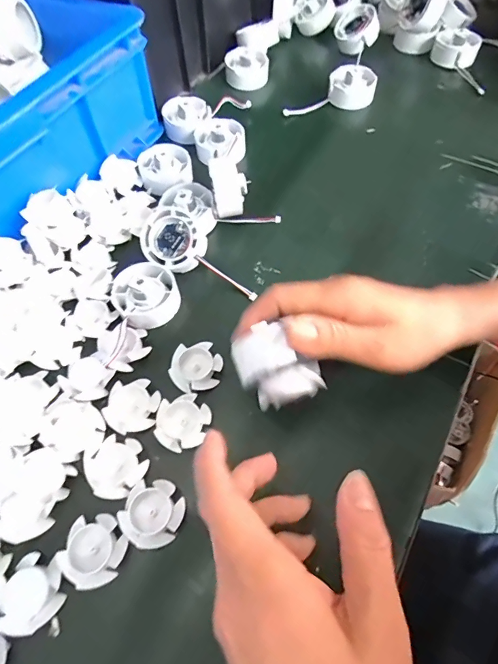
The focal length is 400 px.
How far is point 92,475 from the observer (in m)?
0.279

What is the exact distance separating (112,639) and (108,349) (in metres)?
0.216

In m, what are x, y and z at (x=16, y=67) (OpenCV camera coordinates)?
(-0.246, -0.279, 0.423)

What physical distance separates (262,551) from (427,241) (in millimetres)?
320

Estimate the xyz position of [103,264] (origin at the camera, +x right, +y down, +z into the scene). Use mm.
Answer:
(-137, -63, 378)

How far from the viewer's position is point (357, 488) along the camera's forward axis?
179 mm

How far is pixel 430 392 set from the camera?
30.3cm

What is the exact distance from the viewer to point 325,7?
0.554 m

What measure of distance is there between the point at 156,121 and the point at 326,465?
1.334 ft

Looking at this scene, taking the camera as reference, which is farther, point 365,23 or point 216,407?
point 365,23

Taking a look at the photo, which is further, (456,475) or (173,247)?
(456,475)

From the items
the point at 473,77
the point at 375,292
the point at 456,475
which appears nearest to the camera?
the point at 375,292

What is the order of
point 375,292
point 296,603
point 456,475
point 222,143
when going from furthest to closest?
point 456,475 > point 222,143 > point 375,292 > point 296,603

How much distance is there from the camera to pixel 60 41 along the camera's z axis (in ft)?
1.414

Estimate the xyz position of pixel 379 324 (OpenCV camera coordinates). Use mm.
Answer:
(75, -4, 229)

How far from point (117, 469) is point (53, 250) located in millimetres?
214

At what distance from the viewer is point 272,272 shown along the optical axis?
0.370 metres

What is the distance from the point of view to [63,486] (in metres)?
0.280

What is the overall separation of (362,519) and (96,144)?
403 mm

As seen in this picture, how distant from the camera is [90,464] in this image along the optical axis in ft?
0.925

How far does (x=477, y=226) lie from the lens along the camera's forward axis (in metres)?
0.380

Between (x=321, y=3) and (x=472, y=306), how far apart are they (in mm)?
534

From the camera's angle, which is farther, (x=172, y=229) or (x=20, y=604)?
(x=172, y=229)
